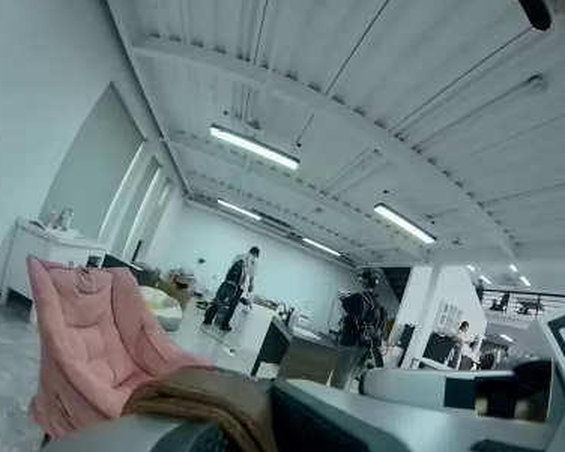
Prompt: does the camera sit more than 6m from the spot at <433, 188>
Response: nope

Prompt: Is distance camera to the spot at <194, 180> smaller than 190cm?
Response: nope

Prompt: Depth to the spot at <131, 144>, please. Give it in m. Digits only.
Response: 3.033

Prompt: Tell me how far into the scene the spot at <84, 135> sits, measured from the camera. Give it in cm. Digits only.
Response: 197.0

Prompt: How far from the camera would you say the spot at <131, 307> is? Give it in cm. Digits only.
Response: 90.7

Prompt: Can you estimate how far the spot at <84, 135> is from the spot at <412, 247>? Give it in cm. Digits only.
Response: 548.4

